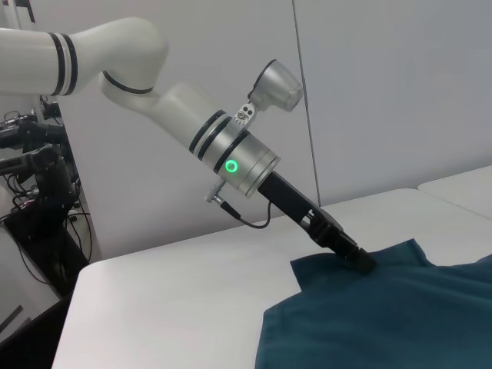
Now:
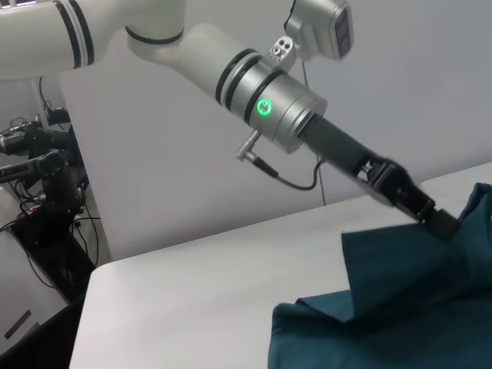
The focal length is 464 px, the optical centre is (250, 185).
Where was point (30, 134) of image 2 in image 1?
[24, 128]
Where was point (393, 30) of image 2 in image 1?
[391, 29]
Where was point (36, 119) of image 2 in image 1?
[32, 112]
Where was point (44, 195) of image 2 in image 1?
[37, 190]
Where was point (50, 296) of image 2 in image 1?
[42, 292]
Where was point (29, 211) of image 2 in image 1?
[23, 206]
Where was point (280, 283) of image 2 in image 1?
[269, 285]
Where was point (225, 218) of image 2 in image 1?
[217, 217]
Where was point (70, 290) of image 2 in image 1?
[63, 285]
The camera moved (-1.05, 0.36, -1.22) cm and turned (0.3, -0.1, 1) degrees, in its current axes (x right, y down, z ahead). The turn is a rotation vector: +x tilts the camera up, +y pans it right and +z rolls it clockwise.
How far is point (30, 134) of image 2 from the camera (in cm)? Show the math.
In image 1: (24, 128)
Lens distortion: small
Corrected for the turn = (24, 128) rotated by (-0.3, 0.1, -1) degrees = (24, 134)
Disparity in x = 24 - 30 = -6 px, too small to triangulate
Estimated depth ≈ 144.4 cm
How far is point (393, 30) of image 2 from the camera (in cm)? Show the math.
In image 1: (391, 29)
Lens distortion: small
Corrected for the turn = (391, 29) rotated by (-0.3, 0.1, -1) degrees = (389, 29)
Disparity in x = 389 - 393 = -4 px, too small to triangulate
Estimated depth ≈ 83.6 cm
